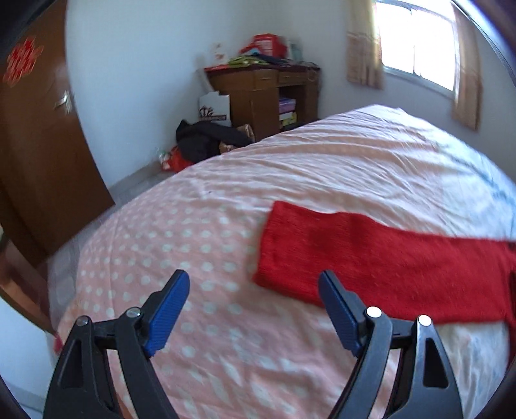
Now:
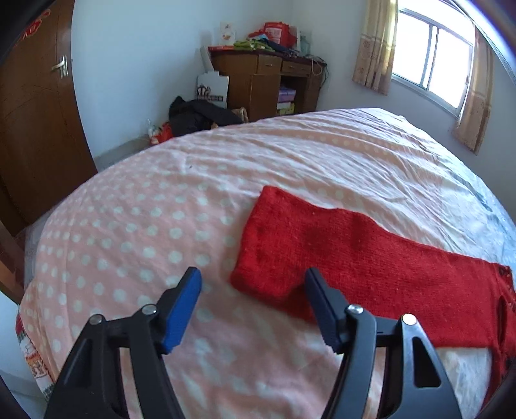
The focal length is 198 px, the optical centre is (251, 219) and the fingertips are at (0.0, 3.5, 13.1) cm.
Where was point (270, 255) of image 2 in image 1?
[283, 257]
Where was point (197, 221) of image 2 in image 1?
[222, 237]
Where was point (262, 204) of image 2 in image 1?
[274, 217]
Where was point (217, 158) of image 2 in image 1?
[231, 181]
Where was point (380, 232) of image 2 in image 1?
[377, 227]
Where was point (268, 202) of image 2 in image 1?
[278, 215]
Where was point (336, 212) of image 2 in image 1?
[337, 215]
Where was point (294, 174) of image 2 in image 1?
[298, 187]
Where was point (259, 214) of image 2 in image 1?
[271, 225]
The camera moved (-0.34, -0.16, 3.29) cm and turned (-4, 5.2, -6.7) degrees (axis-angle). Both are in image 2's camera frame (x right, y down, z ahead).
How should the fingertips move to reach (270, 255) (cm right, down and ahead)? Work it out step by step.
In image 1: (283, 257)
Lens distortion: small
With the camera's turn undone = (283, 257) rotated by (4, -5.2, 6.7) degrees = (261, 245)
Parallax in y = 245 - 255 = -10 px
Pixels from centre = 245 - 219 = 26 px
Depth = (focal length · move down - pixels from centre · move ahead) / parallax = (198 · (-0.16) - 26 · 3.29) / (-10) = (-31.68 - 85.54) / (-10) = -117.22 / (-10) = 11.7 cm
Right of the camera = (x - centre x) · depth / focal length = (270 - 251) · 11.7 / 198 = 1.1 cm
Down from the camera = (y - centre y) · depth / focal length = (255 - 219) · 11.7 / 198 = 2.1 cm
From the fingertips = (right, down, depth) - fingertips = (1.1, 2.1, 11.7) - (0.0, 3.5, 13.1) = (1.1, -1.4, -1.4) cm
Would the fingertips close on that exact spot? maybe
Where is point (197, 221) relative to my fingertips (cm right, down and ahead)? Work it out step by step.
In image 1: (222, 237)
Lens distortion: small
With the camera's turn undone = (222, 237) rotated by (4, -5.2, 6.7) degrees = (202, 219)
Parallax in x = 202 - 197 = 5 px, too small to triangulate
Depth by eye ≈ 14.8 cm
Right of the camera = (x - centre x) · depth / focal length = (197 - 251) · 14.8 / 198 = -4.0 cm
Down from the camera = (y - centre y) · depth / focal length = (221 - 219) · 14.8 / 198 = 0.1 cm
From the fingertips = (right, down, depth) - fingertips = (-4.0, 0.1, 14.8) - (0.0, 3.5, 13.1) = (-4.0, -3.4, 1.7) cm
Would the fingertips close on that exact spot? no
